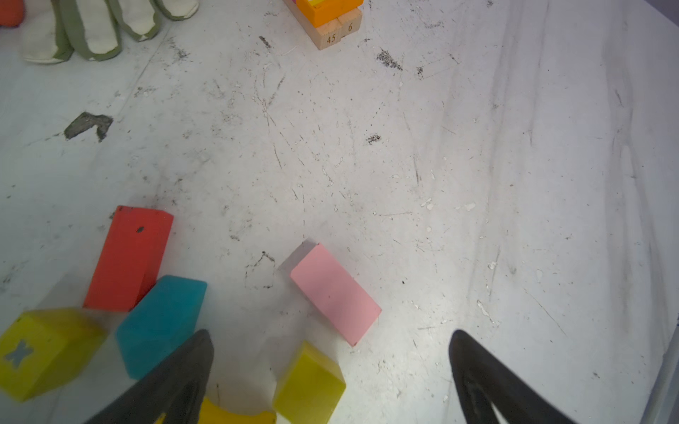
Seen from the camera, is the motion left or right when the hand shifts sideways from where the pink bar at <336, 293> is to where the teal pentagon is? Left
If the pink bar at <336, 293> were nudged slightly to the right from the camera's view, would the pink bar at <336, 293> and the teal pentagon end up further apart or closer together? Further apart
Using pixel coordinates with the origin at the top-left corner, does the red bar at <128, 256> have a larger x value than the yellow block at <310, 382>? No
If someone named the wrong side of the yellow block at <310, 382> for the red bar at <128, 256> from the camera's view, which side would a correction say: right or left? Left
